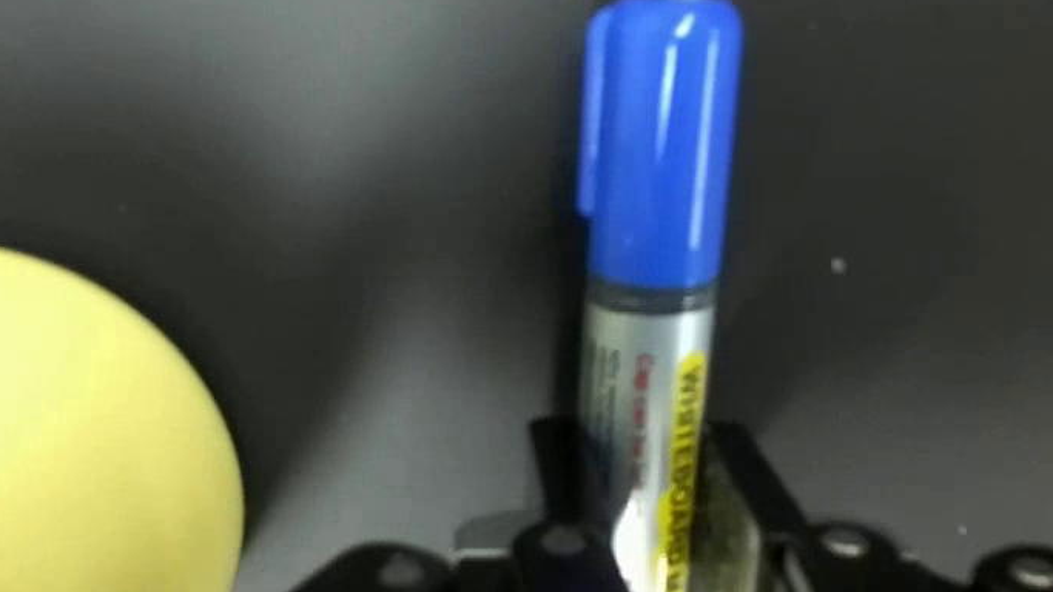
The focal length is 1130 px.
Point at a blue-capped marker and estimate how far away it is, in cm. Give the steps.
Pixel: (665, 36)
Endpoints: (585, 313), (711, 323)
Apparent size = √((711 - 585)² + (323 - 313)²) = 126 px
Real size ≈ 1.7 cm
Depth = focal length × real size / apparent size = 1130 × 1.7 / 126 = 15.2 cm
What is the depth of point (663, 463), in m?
0.159
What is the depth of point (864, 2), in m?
0.157
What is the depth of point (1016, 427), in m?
0.184
